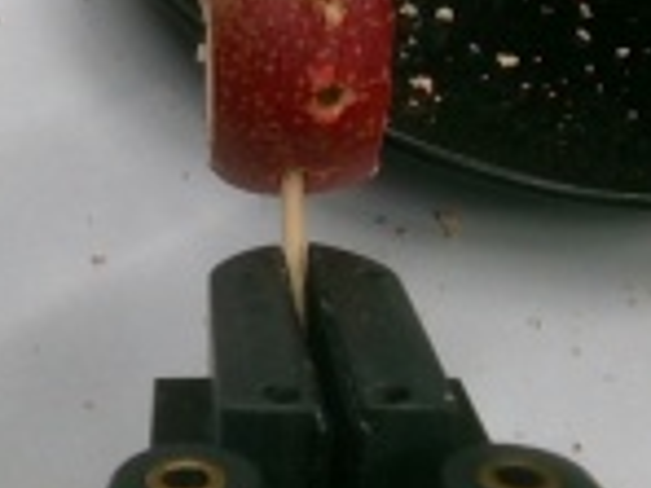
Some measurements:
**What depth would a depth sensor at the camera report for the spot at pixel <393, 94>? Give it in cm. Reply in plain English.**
From the viewpoint of this photo, the spot at pixel <393, 94> is 19.7 cm away.

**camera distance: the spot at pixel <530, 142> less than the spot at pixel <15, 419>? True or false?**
False

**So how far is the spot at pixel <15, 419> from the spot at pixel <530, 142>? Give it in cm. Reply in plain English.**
The direct distance between the spot at pixel <15, 419> and the spot at pixel <530, 142> works out to 11.2 cm.

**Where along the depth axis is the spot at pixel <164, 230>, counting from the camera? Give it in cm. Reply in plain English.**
The spot at pixel <164, 230> appears at a camera distance of 18.0 cm.

